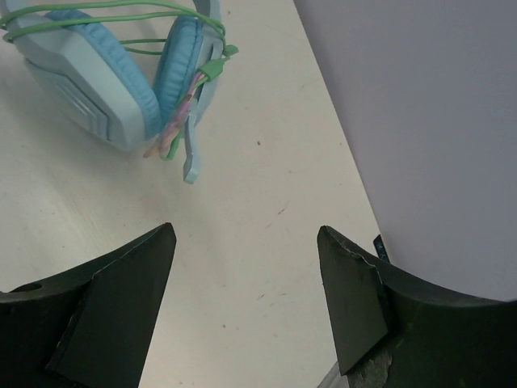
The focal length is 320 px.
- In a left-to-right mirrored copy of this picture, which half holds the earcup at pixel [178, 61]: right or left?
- right
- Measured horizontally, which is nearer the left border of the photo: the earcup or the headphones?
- the headphones
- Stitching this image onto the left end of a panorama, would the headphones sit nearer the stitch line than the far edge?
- no
